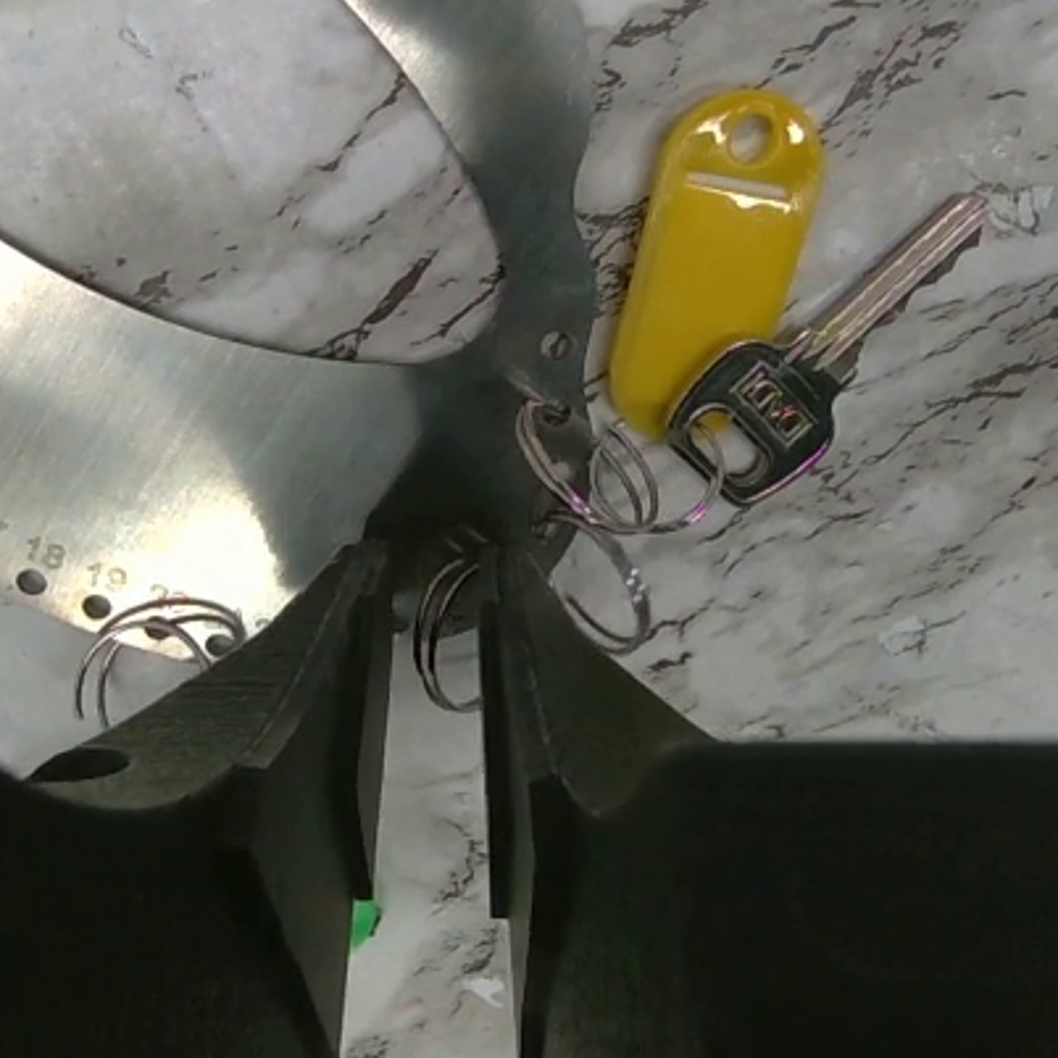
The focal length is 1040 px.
(1) The yellow key — how wide is it in reality in inches?
Solution: 0.8 inches, roughly.
(2) How far is the yellow key from where the picture was taken in inches?
Solution: About 5.3 inches from the camera.
